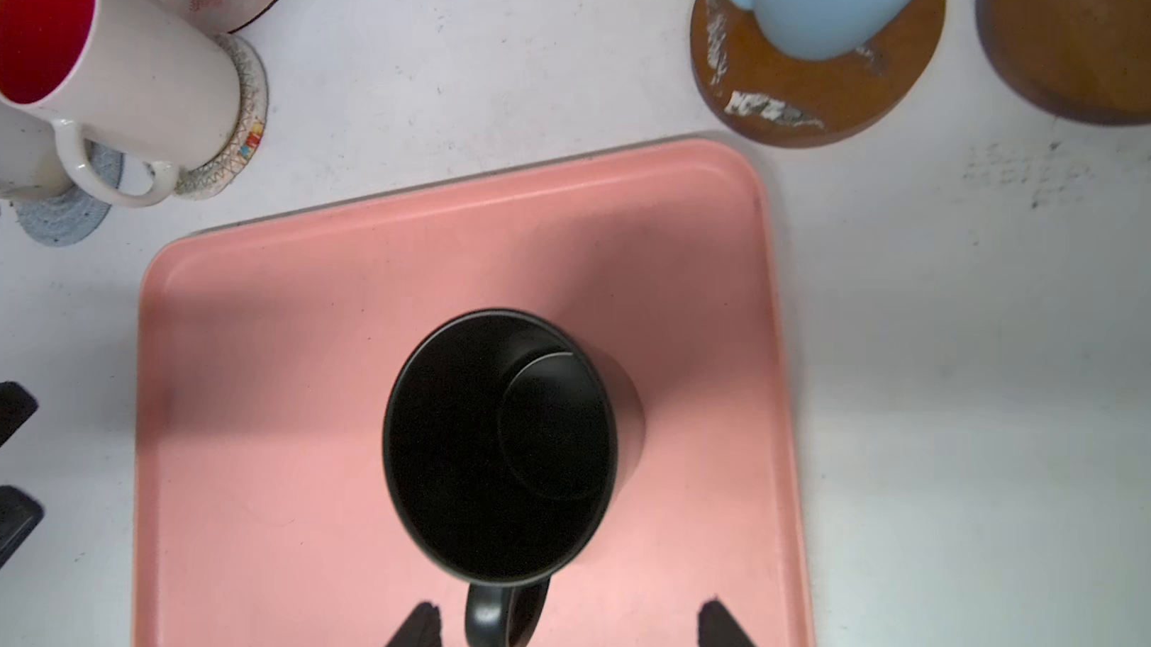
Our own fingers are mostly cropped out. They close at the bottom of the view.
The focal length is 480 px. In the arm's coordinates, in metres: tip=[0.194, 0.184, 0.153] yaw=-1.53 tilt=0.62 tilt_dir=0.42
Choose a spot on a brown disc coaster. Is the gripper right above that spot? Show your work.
Brown disc coaster: at (786, 100)
Where the gripper would land: (644, 499)
Error right in the image ≈ 0.069 m
Error up in the image ≈ 0.174 m
Image right, in the arm's axes = (cos(yaw), sin(yaw)) = (cos(-1.53), sin(-1.53)) = (0.041, -0.999)
Image up, in the arm's axes = (-sin(yaw), cos(yaw)) = (0.999, 0.041)
Move = error right × image right + error up × image up = 0.069 × (0.041, -0.999) + 0.174 × (0.999, 0.041) = (0.177, -0.062) m
New position = tip + move = (0.194, 0.184) + (0.177, -0.062) = (0.371, 0.122) m
Length of the move = √(0.177² + (-0.062)²) = 0.188 m
Lined up (within 0.02 m)? 0.188 ≥ 0.02, so no
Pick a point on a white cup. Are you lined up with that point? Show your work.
White cup: at (91, 59)
Where the gripper would land: (644, 499)
Error right in the image ≈ -0.255 m
Error up in the image ≈ 0.197 m
Image right, in the arm's axes = (cos(yaw), sin(yaw)) = (cos(-1.53), sin(-1.53)) = (0.041, -0.999)
Image up, in the arm's axes = (-sin(yaw), cos(yaw)) = (0.999, 0.041)
Move = error right × image right + error up × image up = -0.255 × (0.041, -0.999) + 0.197 × (0.999, 0.041) = (0.186, 0.263) m
New position = tip + move = (0.194, 0.184) + (0.186, 0.263) = (0.380, 0.447) m
Length of the move = √(0.186² + 0.263²) = 0.322 m
Lined up (within 0.02 m)? 0.322 ≥ 0.02, so no
